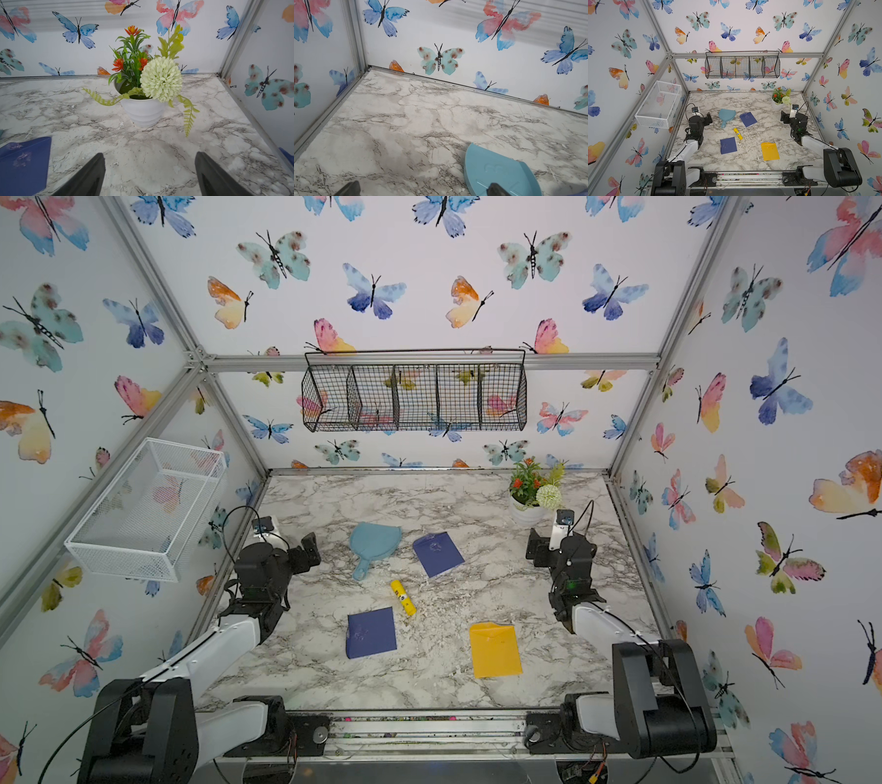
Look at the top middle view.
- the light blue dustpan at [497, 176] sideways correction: right by 15.2 cm
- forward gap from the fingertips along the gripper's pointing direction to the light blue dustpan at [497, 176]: 12.1 cm
